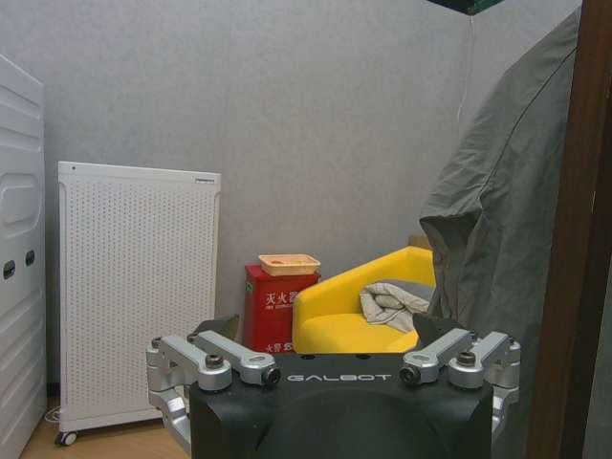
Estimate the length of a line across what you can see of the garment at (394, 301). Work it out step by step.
True size ≈ 21.9 cm
Edge pixels: (392, 326), (396, 281)
Size in pixels = √((396 - 392)² + (326 - 281)²) = 45 px
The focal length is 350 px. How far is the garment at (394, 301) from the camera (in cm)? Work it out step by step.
Distance = focal length · true size / size in pixels = 350 · 21.9 / 45 = 170.3 cm
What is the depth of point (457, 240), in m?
0.67
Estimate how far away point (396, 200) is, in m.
1.96
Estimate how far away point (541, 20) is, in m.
1.72
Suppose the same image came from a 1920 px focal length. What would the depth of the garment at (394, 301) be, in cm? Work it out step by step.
Distance = focal length · true size / size in pixels = 1920 · 21.9 / 45 = 934.4 cm
